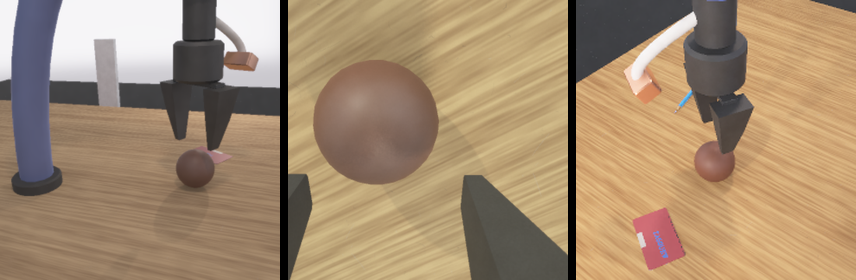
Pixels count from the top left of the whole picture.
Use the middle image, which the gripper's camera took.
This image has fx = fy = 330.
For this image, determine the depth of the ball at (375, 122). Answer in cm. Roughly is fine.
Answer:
Approx. 15cm
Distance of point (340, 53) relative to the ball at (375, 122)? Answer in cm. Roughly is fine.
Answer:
Approx. 7cm
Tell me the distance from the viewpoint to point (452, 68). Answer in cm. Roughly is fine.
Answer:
Approx. 20cm
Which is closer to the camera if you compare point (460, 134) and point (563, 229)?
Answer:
Point (460, 134)
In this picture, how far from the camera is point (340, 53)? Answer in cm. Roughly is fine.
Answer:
Approx. 19cm
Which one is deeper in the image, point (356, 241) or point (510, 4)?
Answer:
Point (356, 241)
